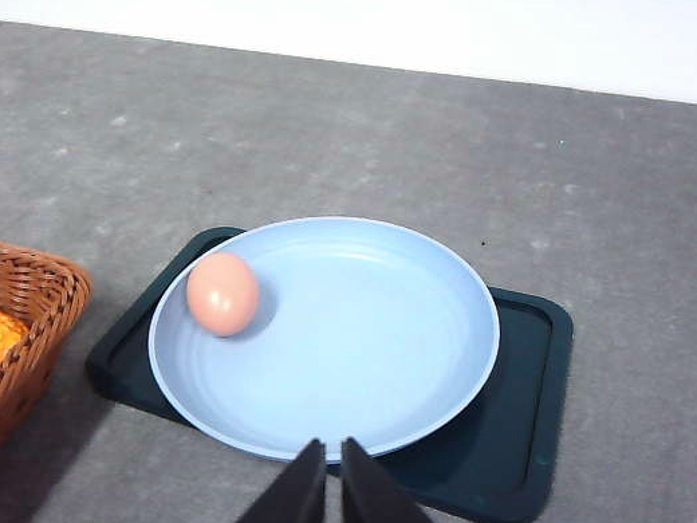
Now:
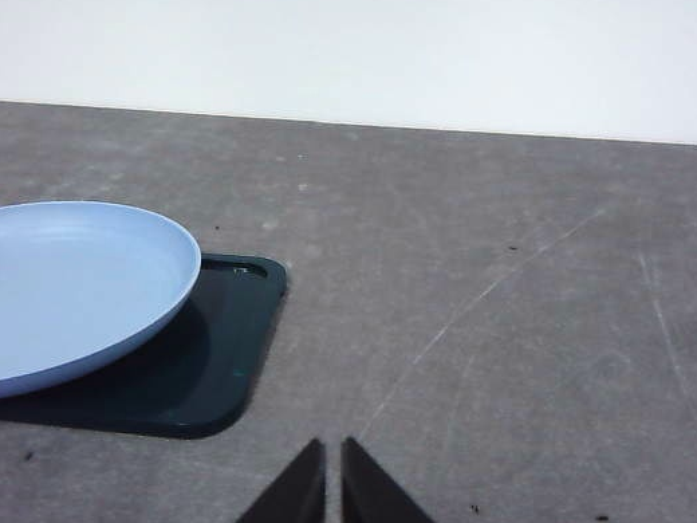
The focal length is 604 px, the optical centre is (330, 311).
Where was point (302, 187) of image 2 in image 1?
[569, 189]
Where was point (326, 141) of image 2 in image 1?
[589, 119]
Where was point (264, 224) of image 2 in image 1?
[534, 242]
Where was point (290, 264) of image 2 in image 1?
[570, 305]
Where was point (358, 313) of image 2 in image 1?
[655, 384]
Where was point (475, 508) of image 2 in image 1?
out of view
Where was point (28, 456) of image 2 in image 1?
hidden
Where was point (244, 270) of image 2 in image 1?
[524, 311]
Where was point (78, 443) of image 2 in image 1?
hidden
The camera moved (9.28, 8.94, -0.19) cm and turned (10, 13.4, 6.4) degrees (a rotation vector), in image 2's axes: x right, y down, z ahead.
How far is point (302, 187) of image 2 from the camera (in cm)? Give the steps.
In image 1: (569, 189)
Lens distortion: small
Without the rotation = (569, 189) rotated by (-10, -13.4, -6.4) degrees = (406, 284)
Parallax in x = 406 − 302 = 104 px
Pixels from centre = 406 − 330 = 76 px
Depth = (focal length × move right − pixels from centre × move ahead) ÷ parallax = (604 × 9.28 − 76 × (-0.19)) ÷ 104 = (5605.12 − (-14.44)) ÷ 104 = 5619.56 ÷ 104 = 54.0 cm
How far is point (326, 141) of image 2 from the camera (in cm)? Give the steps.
In image 1: (589, 119)
Lens distortion: small
Without the rotation = (589, 119) rotated by (-10, -13.4, -6.4) degrees = (413, 221)
Parallax in x = 413 − 326 = 87 px
Pixels from centre = 413 − 330 = 83 px
Depth = (focal length × move right − pixels from centre × move ahead) ÷ parallax = (604 × 9.28 − 83 × (-0.19)) ÷ 87 = (5605.12 − (-15.77)) ÷ 87 = 5620.89 ÷ 87 = 64.6 cm
